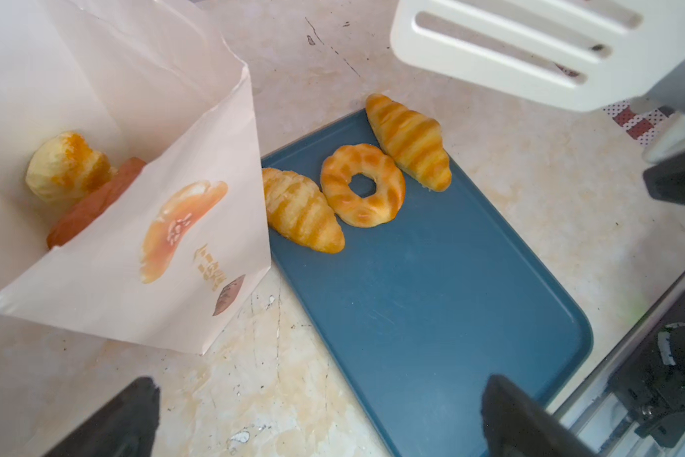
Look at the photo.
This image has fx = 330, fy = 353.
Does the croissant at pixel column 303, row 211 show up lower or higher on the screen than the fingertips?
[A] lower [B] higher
B
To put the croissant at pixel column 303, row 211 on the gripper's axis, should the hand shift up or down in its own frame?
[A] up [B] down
B
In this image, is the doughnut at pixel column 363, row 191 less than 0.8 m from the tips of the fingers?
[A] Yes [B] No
A
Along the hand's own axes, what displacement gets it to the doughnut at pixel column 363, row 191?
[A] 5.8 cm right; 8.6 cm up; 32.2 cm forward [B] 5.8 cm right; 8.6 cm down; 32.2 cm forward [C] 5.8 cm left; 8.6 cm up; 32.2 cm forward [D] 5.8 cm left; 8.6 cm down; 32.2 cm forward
B
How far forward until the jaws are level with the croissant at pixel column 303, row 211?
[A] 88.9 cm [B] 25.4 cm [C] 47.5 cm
B
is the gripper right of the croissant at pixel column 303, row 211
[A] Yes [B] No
A
